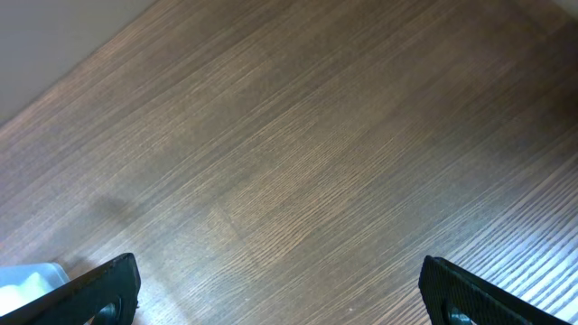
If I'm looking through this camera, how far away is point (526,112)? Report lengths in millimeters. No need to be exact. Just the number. 349
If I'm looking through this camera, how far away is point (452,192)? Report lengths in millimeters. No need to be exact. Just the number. 341
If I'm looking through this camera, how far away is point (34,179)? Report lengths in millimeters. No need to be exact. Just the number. 393
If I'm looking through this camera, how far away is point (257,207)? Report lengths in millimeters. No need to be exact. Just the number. 360
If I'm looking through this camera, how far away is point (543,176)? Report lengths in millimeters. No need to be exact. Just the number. 335
